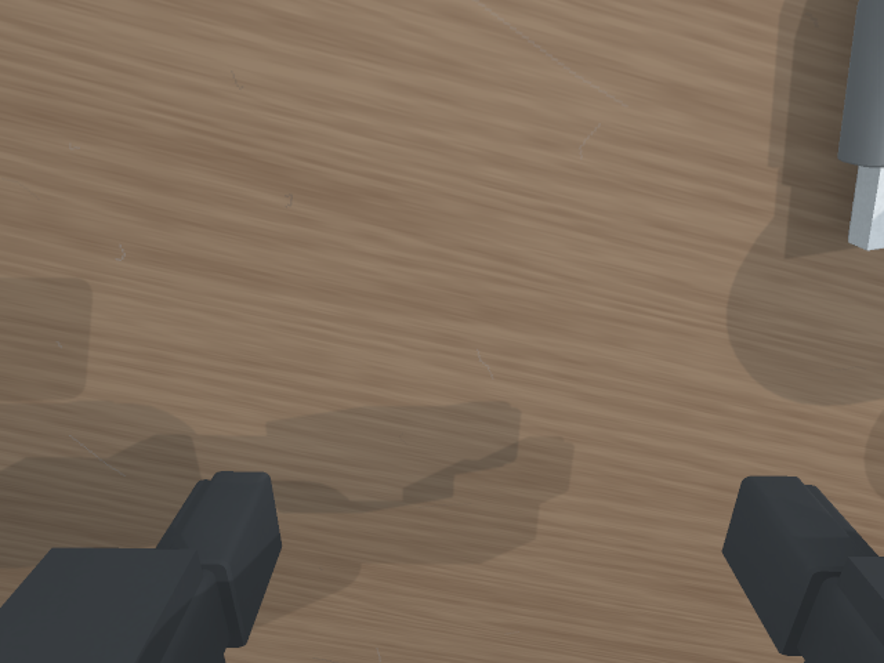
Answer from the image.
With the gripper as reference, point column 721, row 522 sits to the right.
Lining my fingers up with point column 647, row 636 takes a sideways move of 5.7 centimeters to the right.
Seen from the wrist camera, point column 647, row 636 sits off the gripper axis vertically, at 9.3 centimeters down.
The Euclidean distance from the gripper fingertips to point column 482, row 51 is 9.2 centimeters.
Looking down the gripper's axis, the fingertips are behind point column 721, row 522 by 4.2 centimeters.
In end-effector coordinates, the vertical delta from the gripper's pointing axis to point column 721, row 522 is 4.2 centimeters down.
